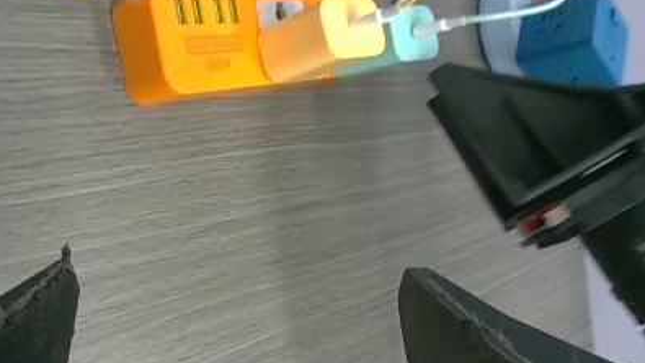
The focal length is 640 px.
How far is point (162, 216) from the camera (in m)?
0.301
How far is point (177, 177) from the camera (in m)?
0.308
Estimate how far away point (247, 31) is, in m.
0.302
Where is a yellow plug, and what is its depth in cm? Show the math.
Location: (301, 49)
Endpoints: (261, 58), (358, 24)
Apparent size = √((358 − 261)² + (58 − 24)²) = 103 px
Physical size ≈ 4.8 cm
Depth = focal length × physical size / apparent size = 640 × 4.8 / 103 = 29.8 cm
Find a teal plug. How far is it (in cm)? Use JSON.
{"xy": [404, 49], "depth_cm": 31.7}
